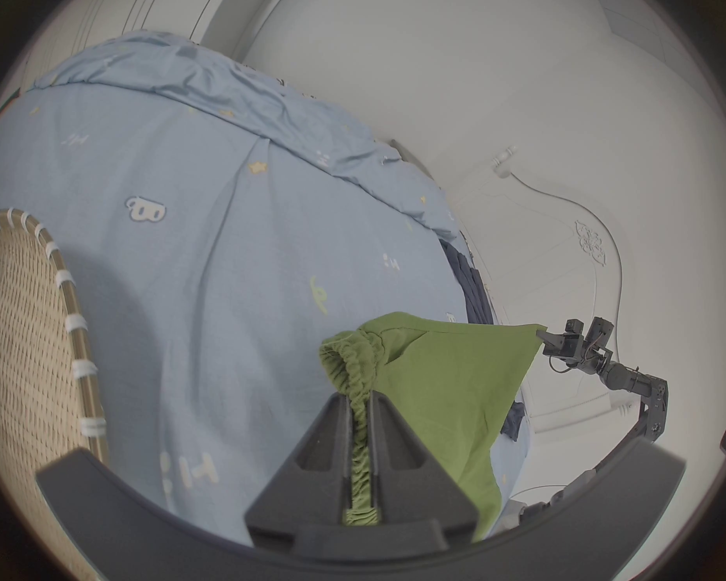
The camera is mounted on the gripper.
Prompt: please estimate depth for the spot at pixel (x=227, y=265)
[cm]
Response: 19 centimetres

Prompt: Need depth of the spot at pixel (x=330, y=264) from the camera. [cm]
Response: 29 centimetres

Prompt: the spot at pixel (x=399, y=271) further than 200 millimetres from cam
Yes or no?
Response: yes

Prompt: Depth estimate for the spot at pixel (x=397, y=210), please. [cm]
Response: 58 centimetres

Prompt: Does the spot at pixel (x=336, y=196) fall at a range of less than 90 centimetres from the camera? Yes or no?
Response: yes

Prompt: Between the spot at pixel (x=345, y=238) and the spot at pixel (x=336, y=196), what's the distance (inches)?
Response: 4 inches

